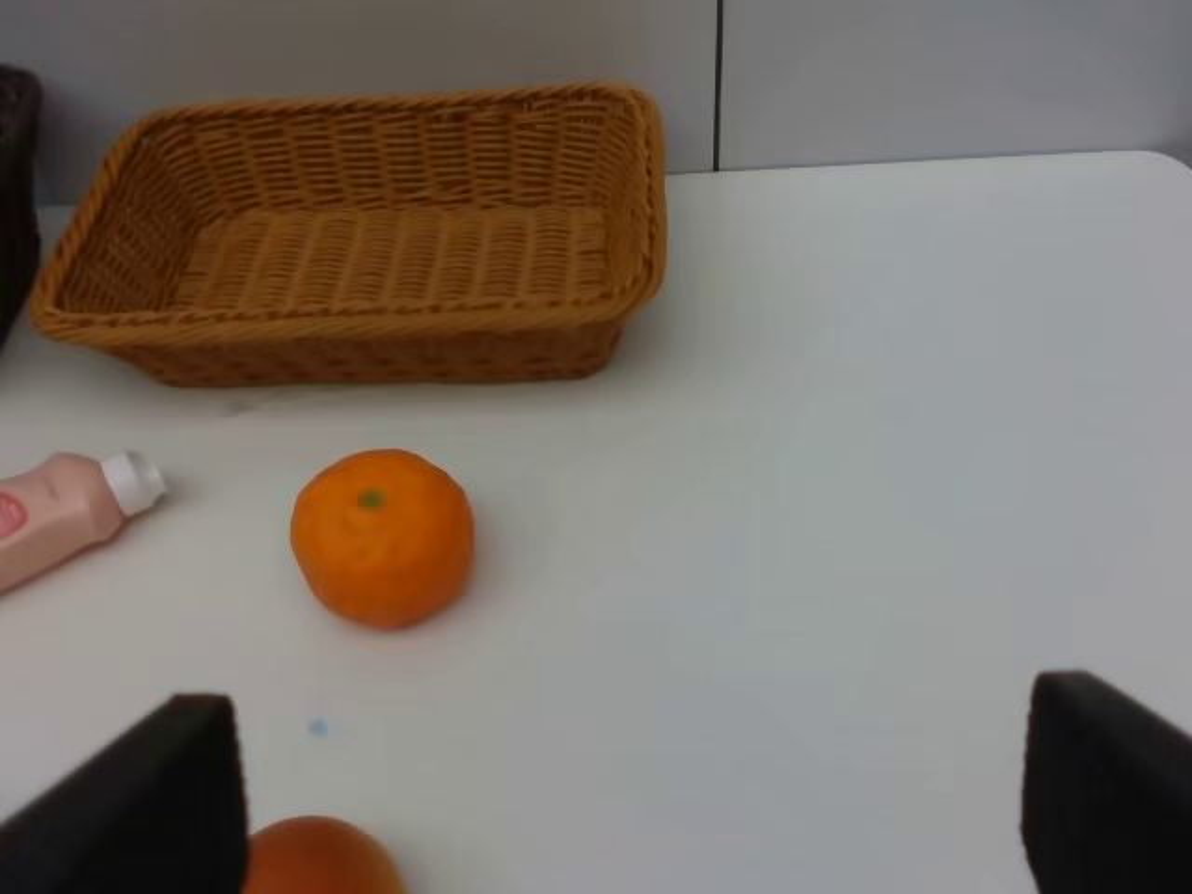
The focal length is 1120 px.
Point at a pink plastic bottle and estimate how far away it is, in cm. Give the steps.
Location: (49, 524)
Edge pixels: (45, 462), (89, 549)
Apparent size = √((89 - 45)² + (549 - 462)²) = 97 px
True size ≈ 4.1 cm
Distance from the camera = focal length × true size / apparent size = 1120 × 4.1 / 97 = 47.3 cm
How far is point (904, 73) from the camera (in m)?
0.632
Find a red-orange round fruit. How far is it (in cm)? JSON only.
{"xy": [315, 855], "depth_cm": 33.8}
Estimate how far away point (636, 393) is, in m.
0.550
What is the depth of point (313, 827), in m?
0.354
